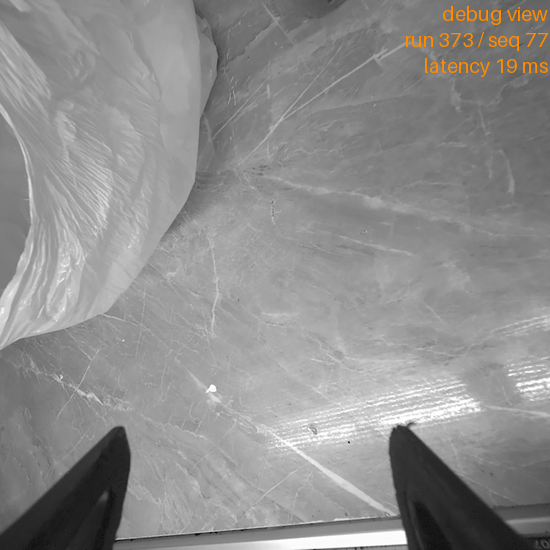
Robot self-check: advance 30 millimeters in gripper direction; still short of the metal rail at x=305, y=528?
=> yes
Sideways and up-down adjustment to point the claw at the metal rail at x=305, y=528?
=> Go 41 millimeters to the right and 216 millimeters down.
